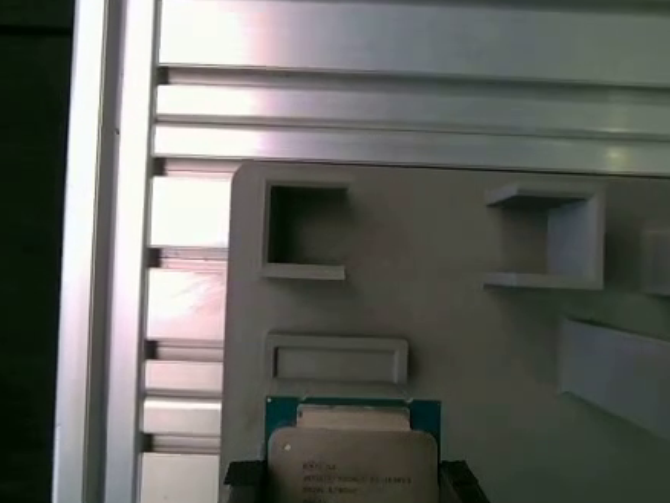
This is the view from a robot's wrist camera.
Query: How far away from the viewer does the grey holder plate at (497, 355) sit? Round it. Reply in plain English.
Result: The grey holder plate at (497, 355) sits 26cm from the camera.
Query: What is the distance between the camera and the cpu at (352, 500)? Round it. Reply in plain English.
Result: Relative to the camera, the cpu at (352, 500) sits at a depth of 15cm.
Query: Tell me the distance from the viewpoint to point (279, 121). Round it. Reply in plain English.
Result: The depth of point (279, 121) is 26cm.
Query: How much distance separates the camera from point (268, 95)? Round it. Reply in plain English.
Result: The distance between the lens and point (268, 95) is 26cm.
